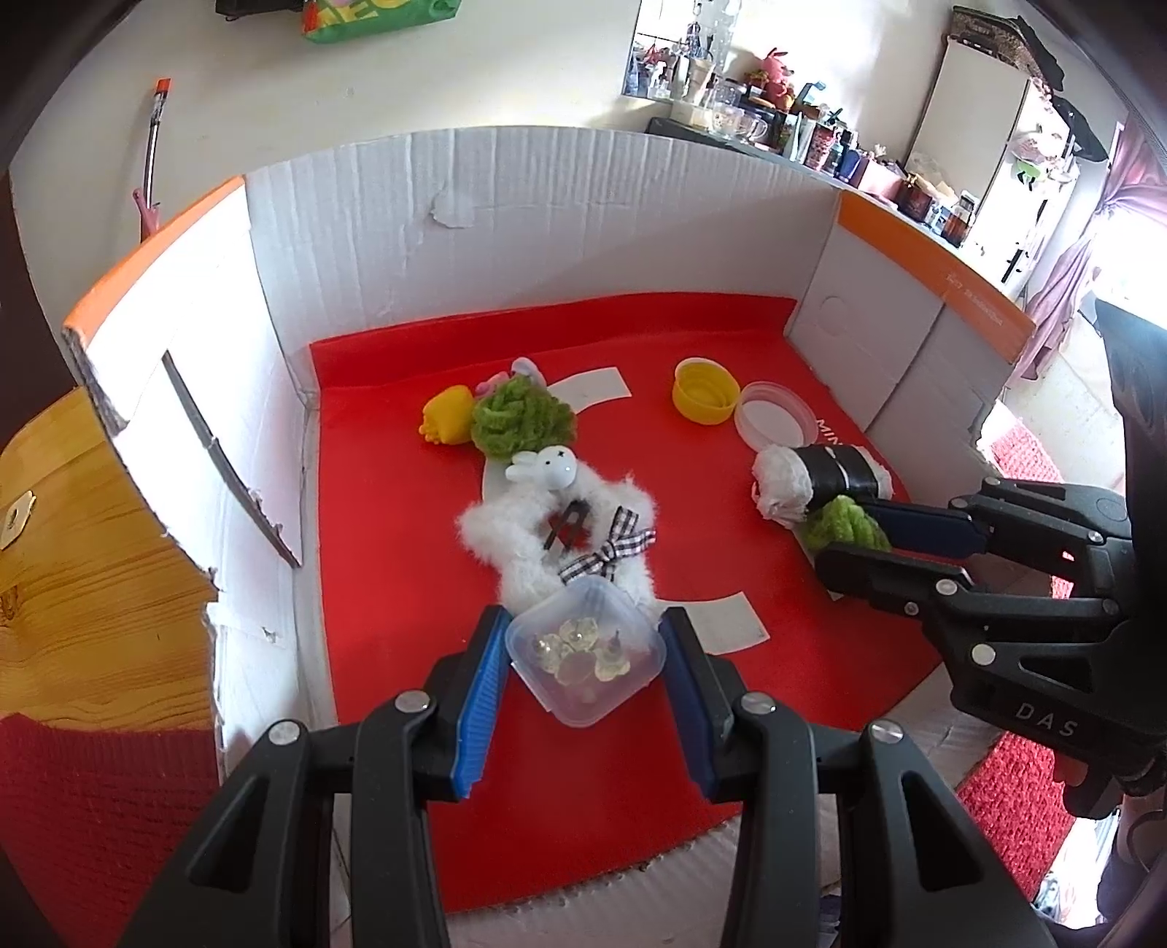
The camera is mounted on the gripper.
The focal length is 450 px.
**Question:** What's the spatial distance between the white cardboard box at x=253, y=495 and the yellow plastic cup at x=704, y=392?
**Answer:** 181 millimetres

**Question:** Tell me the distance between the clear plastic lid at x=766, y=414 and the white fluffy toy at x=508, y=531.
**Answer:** 137 millimetres

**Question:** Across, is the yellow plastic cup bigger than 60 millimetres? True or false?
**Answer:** false

